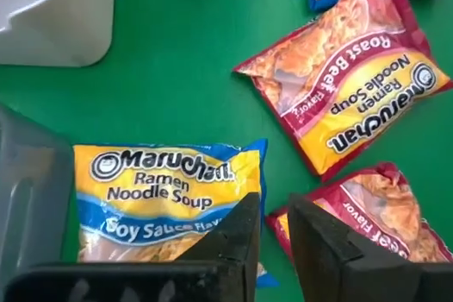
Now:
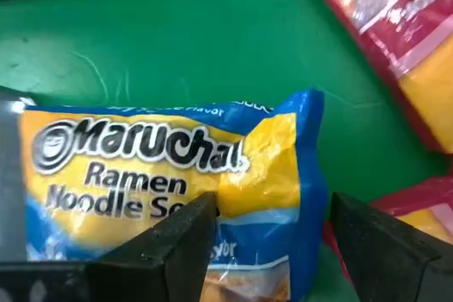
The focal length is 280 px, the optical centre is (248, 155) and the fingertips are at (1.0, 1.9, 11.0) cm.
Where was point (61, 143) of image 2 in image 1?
[114, 163]
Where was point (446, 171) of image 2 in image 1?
[320, 182]
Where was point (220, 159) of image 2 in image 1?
[210, 174]
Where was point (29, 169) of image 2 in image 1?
[90, 179]
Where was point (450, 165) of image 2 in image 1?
[321, 180]
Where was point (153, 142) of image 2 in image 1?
[174, 161]
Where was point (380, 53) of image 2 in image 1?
[289, 126]
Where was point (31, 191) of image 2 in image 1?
[93, 192]
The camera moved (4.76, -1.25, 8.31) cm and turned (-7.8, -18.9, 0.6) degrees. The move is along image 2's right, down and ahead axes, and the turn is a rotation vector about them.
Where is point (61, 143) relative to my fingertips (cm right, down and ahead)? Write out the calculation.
Same point in image 1: (114, 163)
Lens distortion: small
Corrected for the turn = (114, 163) rotated by (7.8, 18.9, -0.6) degrees = (215, 126)
Shift in x = 215 − 61 = 154 px
Pixels from centre = 215 − 248 = -33 px
Depth = (focal length × move right − pixels from centre × move ahead) ÷ shift = (280 × 4.76 − (-33) × 8.31) ÷ 154 = (1332.8 − (-274.23)) ÷ 154 = 1607.03 ÷ 154 = 10.4 cm
Right of the camera = (x − centre x) × depth ÷ focal length = (61 − 248) × 10.4 ÷ 280 = -6.9 cm
Down from the camera = (y − centre y) × depth ÷ focal length = (143 − 155) × 10.4 ÷ 280 = -0.4 cm
From the fingertips = (right, down, depth) − fingertips = (-6.9, -0.4, 10.4) − (1.0, 1.9, 11.0) = (-7.9, -2.3, -0.6) cm
Between the fingers? no
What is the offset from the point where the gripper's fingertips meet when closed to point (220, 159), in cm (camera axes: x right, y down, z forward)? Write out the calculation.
Same point in image 1: (210, 174)
Lens distortion: small
Corrected for the turn = (210, 174) rotated by (7.8, 18.9, -0.6) degrees = (303, 135)
Shift in x = 303 − 220 = 83 px
Pixels from centre = 303 − 248 = 55 px
Depth = (focal length × move right − pixels from centre × move ahead) ÷ shift = (280 × 4.76 − 55 × 8.31) ÷ 83 = (1332.8 − 457.05) ÷ 83 = 875.75 ÷ 83 = 10.6 cm
Right of the camera = (x − centre x) × depth ÷ focal length = (220 − 248) × 10.6 ÷ 280 = -1.1 cm
Down from the camera = (y − centre y) × depth ÷ focal length = (159 − 155) × 10.6 ÷ 280 = 0.2 cm
From the fingertips = (right, down, depth) − fingertips = (-1.1, 0.2, 10.6) − (1.0, 1.9, 11.0) = (-2.1, -1.7, -0.4) cm
Between the fingers? no
